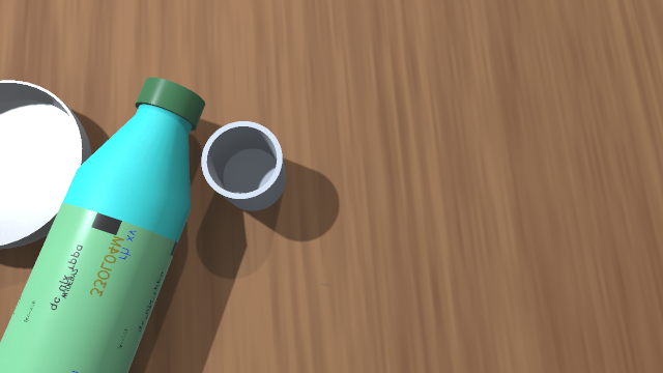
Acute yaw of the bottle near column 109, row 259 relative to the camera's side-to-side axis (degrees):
72
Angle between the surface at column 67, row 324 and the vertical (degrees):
76
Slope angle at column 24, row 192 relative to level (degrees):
0
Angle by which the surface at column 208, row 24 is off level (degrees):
0
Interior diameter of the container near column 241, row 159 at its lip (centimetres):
3.2
